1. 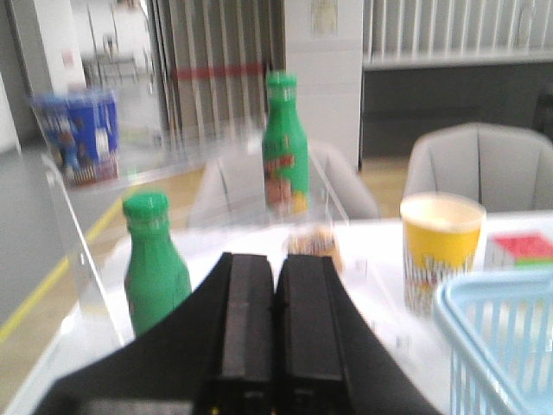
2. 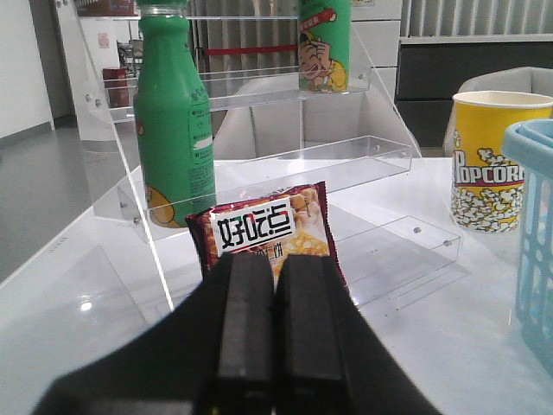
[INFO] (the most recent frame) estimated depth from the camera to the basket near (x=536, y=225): 34.7 cm
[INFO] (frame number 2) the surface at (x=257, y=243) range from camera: 36.9 cm
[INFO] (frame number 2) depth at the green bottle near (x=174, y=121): 35.4 cm
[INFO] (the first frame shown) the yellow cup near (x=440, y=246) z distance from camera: 61.2 cm
